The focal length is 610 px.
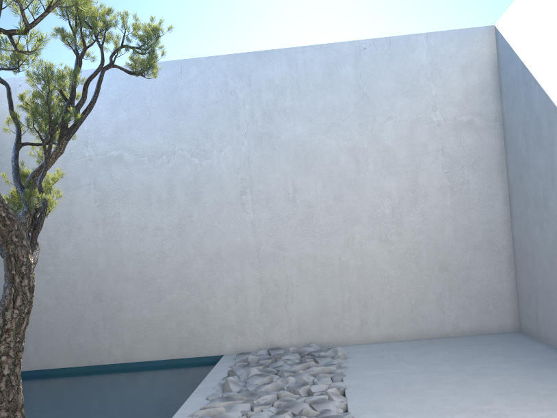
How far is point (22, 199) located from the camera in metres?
2.97

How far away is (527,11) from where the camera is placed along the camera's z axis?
15.4 ft

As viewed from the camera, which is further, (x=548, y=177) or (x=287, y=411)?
(x=548, y=177)

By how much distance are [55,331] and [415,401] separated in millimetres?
3654

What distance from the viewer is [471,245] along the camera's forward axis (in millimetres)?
5438

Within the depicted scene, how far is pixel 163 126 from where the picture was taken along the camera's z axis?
5684 millimetres

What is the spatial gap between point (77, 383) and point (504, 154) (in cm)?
424

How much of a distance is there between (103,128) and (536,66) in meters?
3.74

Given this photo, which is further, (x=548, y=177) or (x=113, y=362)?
(x=113, y=362)

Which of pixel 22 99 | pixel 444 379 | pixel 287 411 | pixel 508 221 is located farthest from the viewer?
pixel 508 221

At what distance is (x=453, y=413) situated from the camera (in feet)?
10.3

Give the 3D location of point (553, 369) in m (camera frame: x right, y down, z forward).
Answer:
(1.80, 1.05, 3.87)

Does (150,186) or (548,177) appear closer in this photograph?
(548,177)

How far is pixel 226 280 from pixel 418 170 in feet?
6.63

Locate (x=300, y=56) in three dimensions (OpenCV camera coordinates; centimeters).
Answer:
(20, -138, 563)

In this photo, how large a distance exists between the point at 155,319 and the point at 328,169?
2117 mm

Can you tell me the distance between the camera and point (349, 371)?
436 centimetres

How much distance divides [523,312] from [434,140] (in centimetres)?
172

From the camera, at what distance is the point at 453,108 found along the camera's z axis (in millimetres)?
5511

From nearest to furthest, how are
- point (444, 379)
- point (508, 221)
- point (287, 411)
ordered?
point (287, 411) < point (444, 379) < point (508, 221)

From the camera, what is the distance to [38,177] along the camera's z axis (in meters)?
3.08

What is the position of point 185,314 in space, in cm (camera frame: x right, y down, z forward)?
(-86, 98, 558)

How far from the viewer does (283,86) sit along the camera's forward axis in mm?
5625
